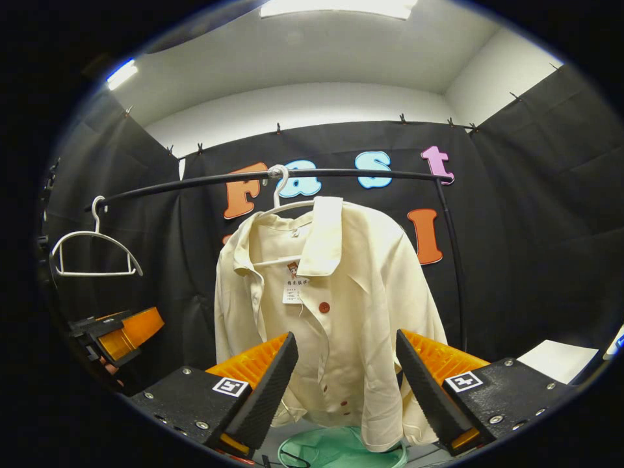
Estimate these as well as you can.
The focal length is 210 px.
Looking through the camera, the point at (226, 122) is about 1504 mm away.
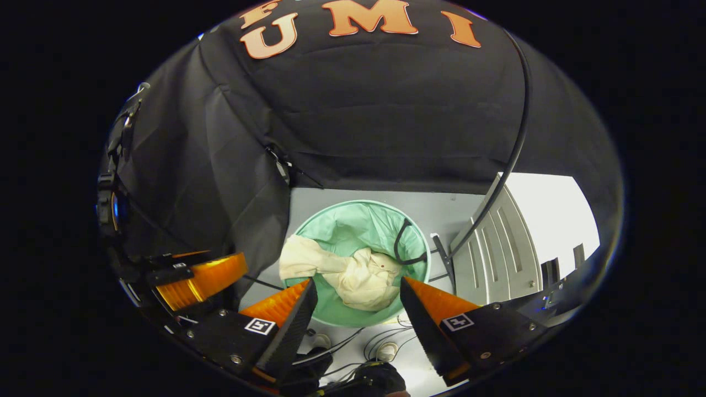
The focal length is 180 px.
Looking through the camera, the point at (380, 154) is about 886 mm away.
